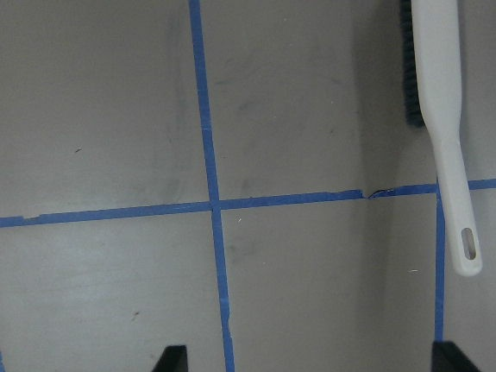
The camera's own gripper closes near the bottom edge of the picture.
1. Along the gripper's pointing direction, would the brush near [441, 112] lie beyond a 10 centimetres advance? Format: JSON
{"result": true}
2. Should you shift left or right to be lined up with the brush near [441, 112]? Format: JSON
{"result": "right"}
